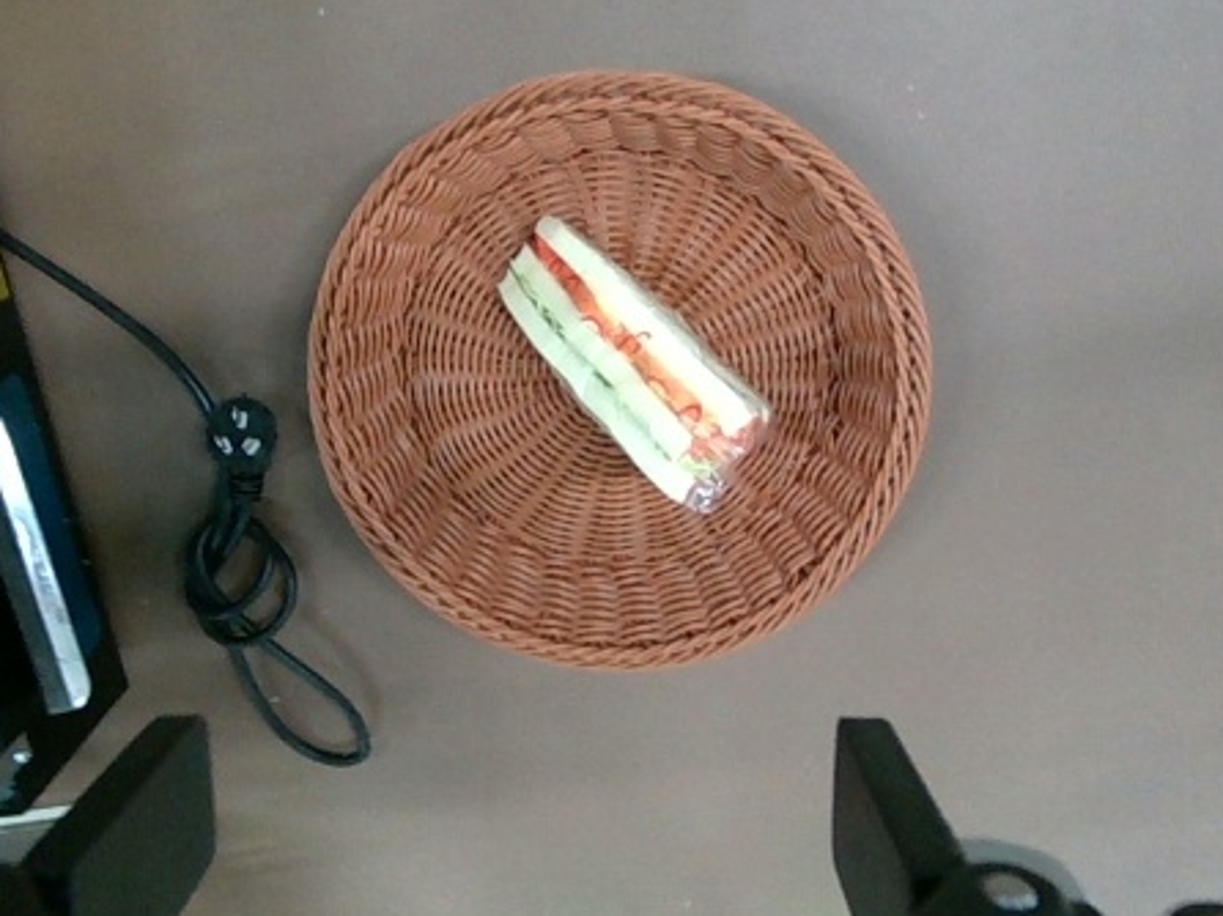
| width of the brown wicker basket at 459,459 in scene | 29.5 centimetres |
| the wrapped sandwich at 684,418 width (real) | 5.5 centimetres |
